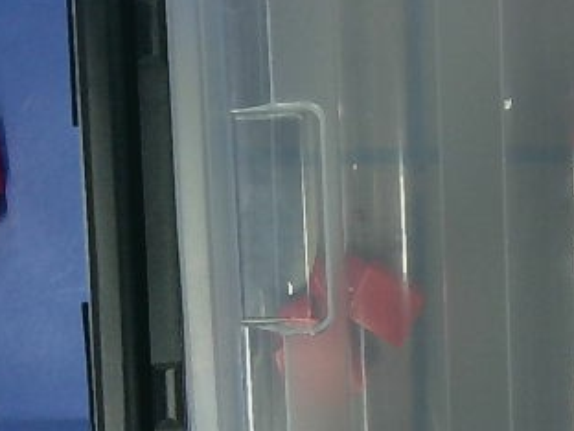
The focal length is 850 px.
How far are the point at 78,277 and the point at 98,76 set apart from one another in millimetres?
216

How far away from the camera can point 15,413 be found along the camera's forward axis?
0.510 meters

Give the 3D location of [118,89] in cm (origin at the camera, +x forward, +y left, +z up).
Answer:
(30.3, 5.8, 4.4)

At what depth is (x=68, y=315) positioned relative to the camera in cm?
49.8

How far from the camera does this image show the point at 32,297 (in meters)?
0.500

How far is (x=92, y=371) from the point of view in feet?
1.047

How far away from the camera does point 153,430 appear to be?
12.70 inches

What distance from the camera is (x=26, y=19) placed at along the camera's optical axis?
48.2cm

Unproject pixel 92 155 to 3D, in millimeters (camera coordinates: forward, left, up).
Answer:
(305, 67, 21)

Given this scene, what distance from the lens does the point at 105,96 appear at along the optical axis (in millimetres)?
302

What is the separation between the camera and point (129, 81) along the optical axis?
305 mm

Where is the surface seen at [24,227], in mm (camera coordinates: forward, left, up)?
(495, 145, -7)

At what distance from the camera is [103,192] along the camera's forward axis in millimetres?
306
